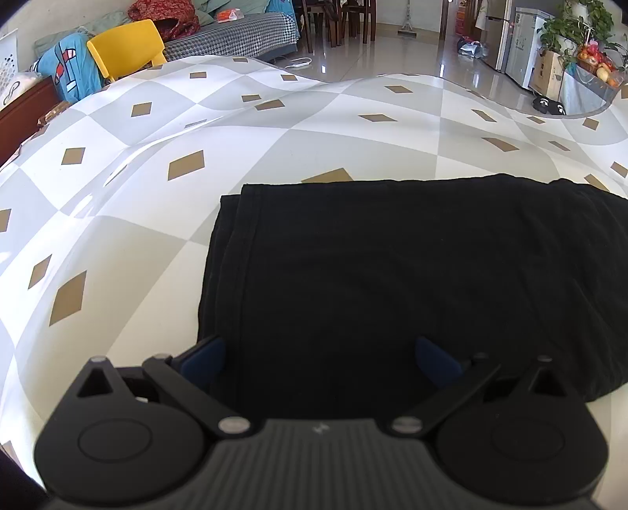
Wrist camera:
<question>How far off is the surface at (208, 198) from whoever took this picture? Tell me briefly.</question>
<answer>Estimated at 24.9 cm.</answer>
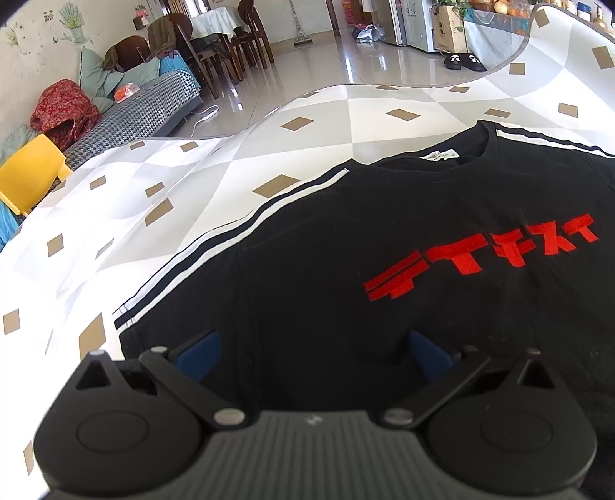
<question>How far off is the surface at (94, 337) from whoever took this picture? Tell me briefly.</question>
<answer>Estimated at 21.6 cm.</answer>
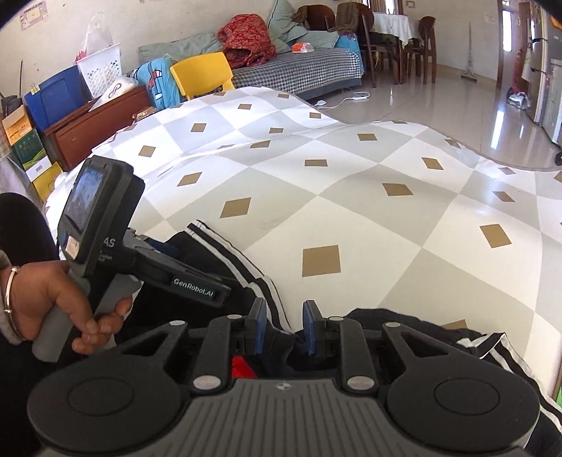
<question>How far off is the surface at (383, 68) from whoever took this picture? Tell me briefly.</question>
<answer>Estimated at 196.1 cm.</answer>
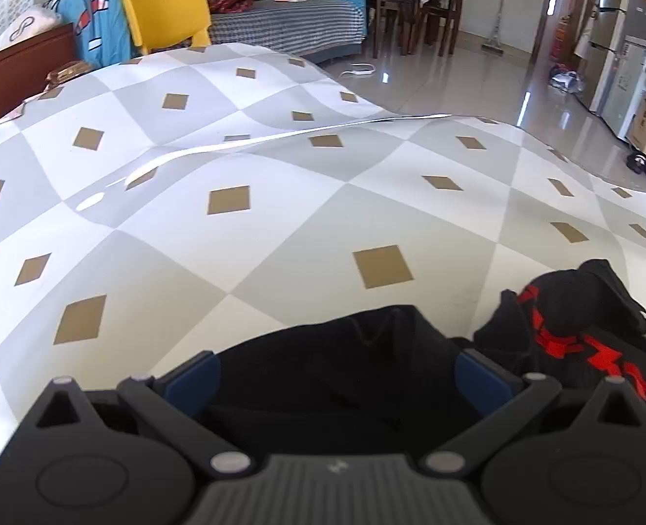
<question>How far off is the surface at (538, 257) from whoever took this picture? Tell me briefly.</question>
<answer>Estimated at 32.4 cm.</answer>
